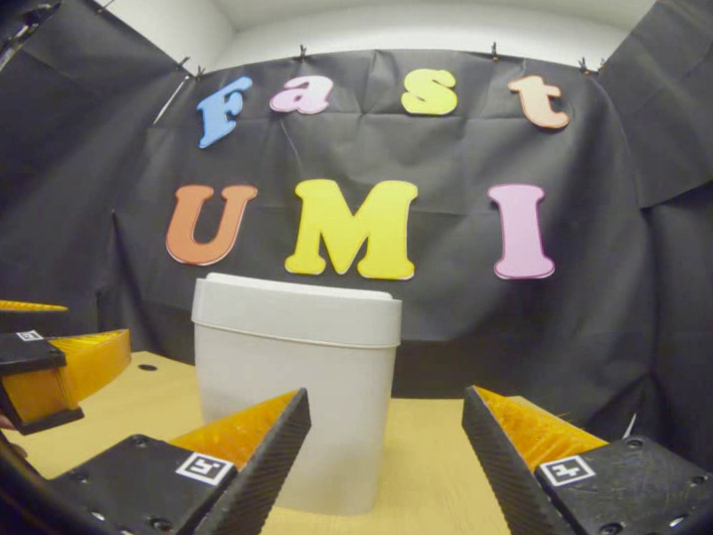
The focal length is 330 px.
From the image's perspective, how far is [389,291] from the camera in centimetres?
79.2

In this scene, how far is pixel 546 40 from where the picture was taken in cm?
106.1

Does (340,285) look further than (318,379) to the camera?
Yes

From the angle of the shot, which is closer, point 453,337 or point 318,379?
point 318,379

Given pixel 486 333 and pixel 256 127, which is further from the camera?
pixel 256 127

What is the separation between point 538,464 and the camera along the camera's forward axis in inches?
2.76

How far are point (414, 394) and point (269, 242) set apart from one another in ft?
1.971

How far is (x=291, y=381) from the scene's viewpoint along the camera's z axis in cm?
23.2

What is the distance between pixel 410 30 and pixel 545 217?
1505 mm

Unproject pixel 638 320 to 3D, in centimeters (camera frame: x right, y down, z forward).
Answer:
(77.1, 18.2, 61.0)

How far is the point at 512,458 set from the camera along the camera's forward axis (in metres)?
0.077

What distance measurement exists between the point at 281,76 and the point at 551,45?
1.413 metres

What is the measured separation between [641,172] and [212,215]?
1.331 metres

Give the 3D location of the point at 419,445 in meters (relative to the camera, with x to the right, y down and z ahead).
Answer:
(0.098, 0.353, 0.465)

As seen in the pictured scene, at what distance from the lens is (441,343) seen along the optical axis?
0.743m

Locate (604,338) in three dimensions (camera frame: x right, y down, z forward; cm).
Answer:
(64.9, 22.7, 63.9)

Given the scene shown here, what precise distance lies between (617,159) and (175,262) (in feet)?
4.649

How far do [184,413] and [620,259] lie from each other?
1.112 meters

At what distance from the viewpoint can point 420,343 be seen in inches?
29.59

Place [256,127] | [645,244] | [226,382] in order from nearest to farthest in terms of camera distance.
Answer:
[226,382] < [645,244] < [256,127]

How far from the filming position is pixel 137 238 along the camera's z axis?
2.993 ft

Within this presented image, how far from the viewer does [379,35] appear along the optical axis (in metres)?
1.336

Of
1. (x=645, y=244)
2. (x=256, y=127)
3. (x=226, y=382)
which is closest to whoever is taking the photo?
(x=226, y=382)
